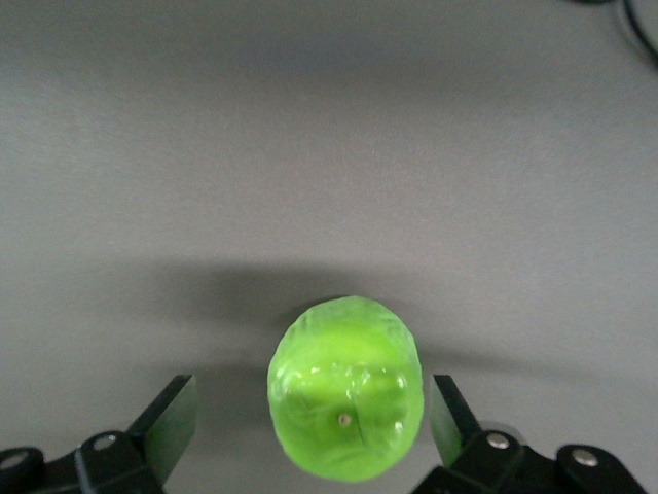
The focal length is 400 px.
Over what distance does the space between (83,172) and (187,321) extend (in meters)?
0.10

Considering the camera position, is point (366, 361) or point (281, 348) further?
point (281, 348)

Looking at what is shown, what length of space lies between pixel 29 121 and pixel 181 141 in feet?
0.28

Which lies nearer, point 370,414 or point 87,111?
point 370,414

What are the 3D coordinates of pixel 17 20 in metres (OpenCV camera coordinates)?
(-0.166, -0.121, 0.210)

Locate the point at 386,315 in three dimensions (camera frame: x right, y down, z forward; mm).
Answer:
(23, 29, 170)

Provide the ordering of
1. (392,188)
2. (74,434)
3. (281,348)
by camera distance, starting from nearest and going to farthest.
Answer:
1. (281,348)
2. (392,188)
3. (74,434)

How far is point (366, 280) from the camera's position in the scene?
8.28 inches

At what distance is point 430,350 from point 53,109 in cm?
24.0

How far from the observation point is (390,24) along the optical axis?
0.20 metres

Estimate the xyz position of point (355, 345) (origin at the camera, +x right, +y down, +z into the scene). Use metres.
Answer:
(0.009, 0.036, 0.148)

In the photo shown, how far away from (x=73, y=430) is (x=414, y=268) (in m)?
0.21

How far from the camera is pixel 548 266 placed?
0.673 feet

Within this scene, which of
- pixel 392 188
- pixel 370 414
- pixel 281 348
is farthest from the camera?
pixel 392 188

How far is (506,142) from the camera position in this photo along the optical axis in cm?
20.1

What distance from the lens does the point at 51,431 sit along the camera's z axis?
227 millimetres

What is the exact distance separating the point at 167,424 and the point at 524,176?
193mm

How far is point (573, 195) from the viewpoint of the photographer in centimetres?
20.2

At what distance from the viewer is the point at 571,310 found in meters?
0.21

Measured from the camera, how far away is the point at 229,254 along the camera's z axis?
21.3 centimetres

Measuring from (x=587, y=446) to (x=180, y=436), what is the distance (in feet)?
0.40

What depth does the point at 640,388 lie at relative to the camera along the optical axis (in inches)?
8.18

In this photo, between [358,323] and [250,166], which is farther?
[250,166]
